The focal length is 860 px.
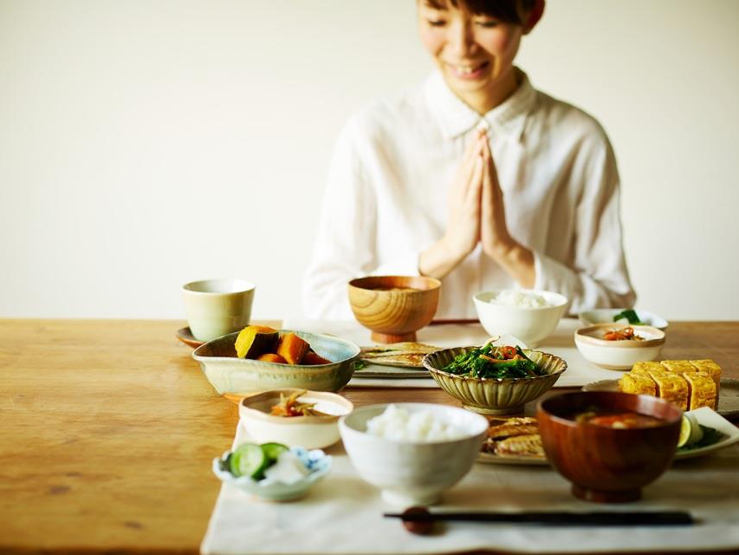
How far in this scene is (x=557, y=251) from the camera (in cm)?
255

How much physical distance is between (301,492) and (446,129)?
5.17 feet

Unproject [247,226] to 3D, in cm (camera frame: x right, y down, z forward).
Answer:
(-55, -23, 385)

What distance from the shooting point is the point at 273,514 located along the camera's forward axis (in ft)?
3.23

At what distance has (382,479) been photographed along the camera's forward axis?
0.97 meters

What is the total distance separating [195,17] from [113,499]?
301 cm

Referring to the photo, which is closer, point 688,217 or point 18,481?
point 18,481

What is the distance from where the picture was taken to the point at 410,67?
372cm

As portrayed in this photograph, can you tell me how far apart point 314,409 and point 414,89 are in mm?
1532

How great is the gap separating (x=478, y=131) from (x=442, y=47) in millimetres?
249

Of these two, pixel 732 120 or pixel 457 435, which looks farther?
pixel 732 120

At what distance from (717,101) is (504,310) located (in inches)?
102

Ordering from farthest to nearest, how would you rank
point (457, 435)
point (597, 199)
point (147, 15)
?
point (147, 15), point (597, 199), point (457, 435)

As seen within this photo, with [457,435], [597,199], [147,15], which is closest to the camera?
[457,435]

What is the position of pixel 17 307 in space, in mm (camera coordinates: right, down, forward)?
(-1628, 138, 3950)

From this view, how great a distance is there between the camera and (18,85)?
3697 millimetres

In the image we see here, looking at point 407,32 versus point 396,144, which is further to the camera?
point 407,32

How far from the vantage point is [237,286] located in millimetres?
1818

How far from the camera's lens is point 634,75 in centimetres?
377

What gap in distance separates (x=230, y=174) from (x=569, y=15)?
162 cm

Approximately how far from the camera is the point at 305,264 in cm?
390

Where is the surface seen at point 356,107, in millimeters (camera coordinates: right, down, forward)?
(-57, -741, 3734)

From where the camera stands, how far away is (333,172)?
2.54m
